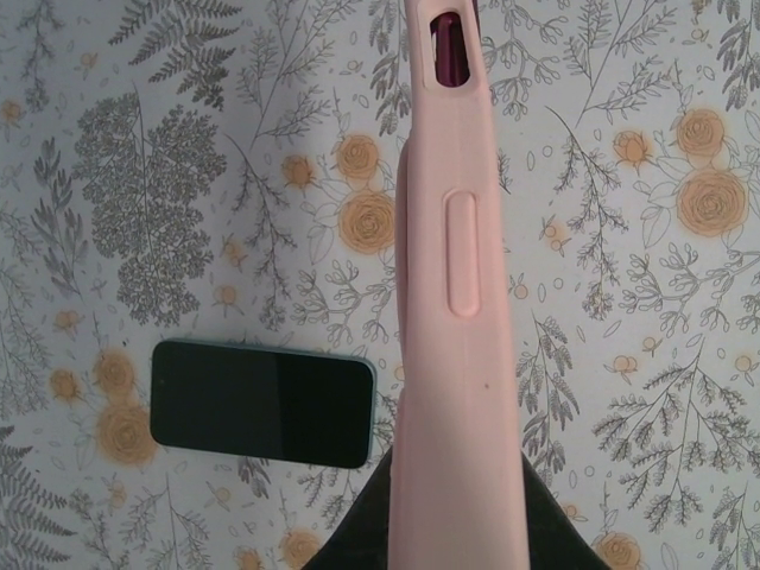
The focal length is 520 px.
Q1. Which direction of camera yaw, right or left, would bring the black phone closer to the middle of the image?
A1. left

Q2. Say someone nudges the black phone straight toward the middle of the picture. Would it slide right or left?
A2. right

